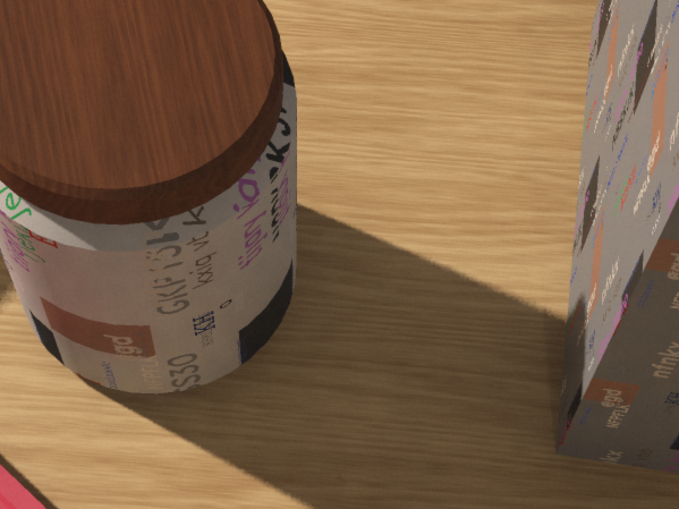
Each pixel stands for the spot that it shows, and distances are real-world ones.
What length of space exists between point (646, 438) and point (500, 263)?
79 mm

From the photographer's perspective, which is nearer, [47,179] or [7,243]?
[47,179]

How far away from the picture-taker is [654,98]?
32.2 centimetres

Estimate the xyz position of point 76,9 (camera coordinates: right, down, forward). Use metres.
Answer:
(-0.065, -0.060, 0.337)

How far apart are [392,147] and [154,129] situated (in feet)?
0.485

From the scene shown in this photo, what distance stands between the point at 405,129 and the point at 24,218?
165mm

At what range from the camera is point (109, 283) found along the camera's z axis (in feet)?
1.125

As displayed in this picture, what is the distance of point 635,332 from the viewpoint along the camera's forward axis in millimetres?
329

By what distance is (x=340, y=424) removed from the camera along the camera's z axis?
0.408 meters

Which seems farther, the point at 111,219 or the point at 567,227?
the point at 567,227

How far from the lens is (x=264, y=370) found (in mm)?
416

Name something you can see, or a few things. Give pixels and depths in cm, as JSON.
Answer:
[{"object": "jar", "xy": [136, 162], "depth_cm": 31.6}]

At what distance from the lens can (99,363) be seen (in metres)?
0.390

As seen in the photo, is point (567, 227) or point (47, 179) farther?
point (567, 227)

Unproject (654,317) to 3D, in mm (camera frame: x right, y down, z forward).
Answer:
(74, 15, 321)

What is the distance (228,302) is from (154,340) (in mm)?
23

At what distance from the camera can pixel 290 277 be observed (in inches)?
16.02

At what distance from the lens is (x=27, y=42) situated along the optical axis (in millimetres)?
332
